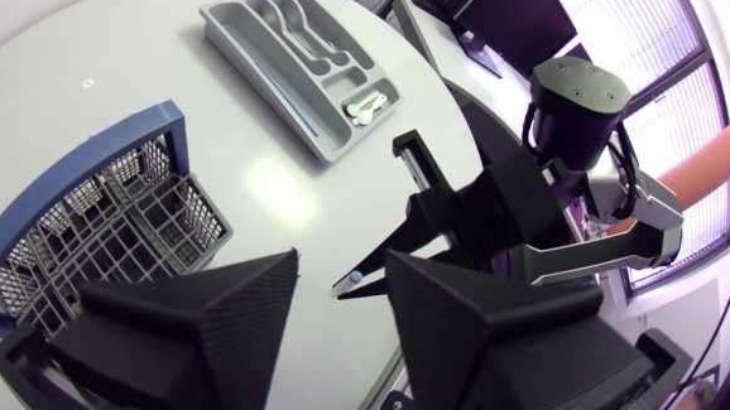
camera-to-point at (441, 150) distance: 65.0 cm.
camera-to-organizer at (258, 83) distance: 39.2 cm.
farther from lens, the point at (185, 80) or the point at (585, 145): The point at (185, 80).
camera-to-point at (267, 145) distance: 39.4 cm.
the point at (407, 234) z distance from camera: 17.5 cm.
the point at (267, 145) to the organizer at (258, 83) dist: 10.3 cm.
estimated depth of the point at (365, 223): 44.8 cm.
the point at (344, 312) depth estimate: 37.4 cm.
